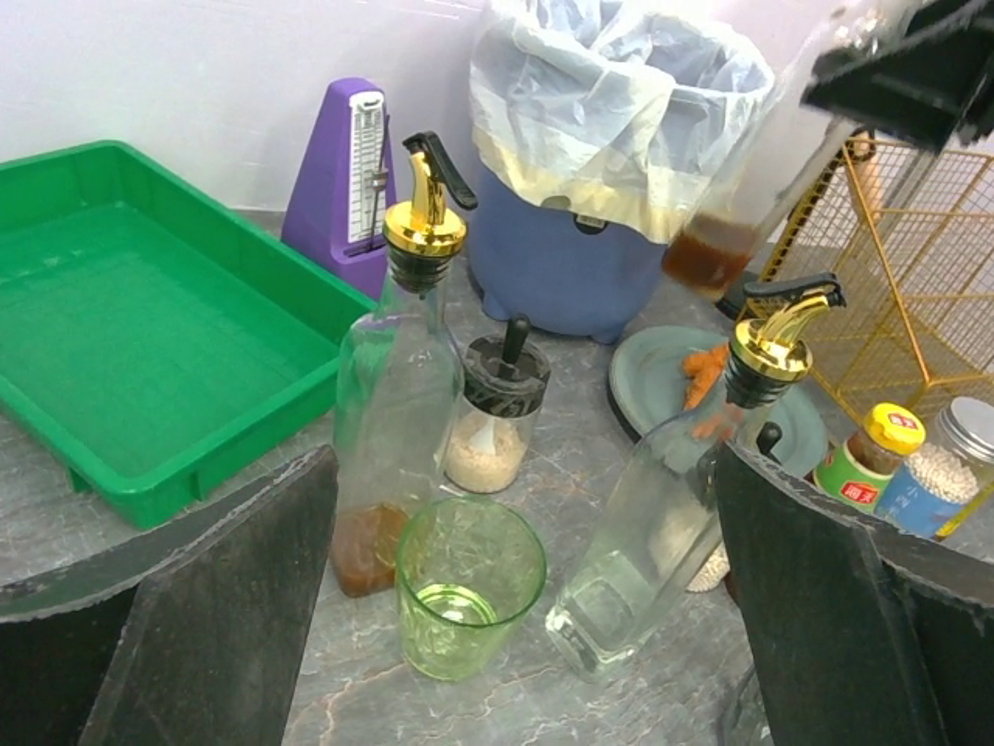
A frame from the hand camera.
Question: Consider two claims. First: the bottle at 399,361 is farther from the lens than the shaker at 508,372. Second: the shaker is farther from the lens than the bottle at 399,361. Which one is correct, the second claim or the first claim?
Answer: The second claim.

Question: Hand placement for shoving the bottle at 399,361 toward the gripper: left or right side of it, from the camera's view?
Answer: Left.

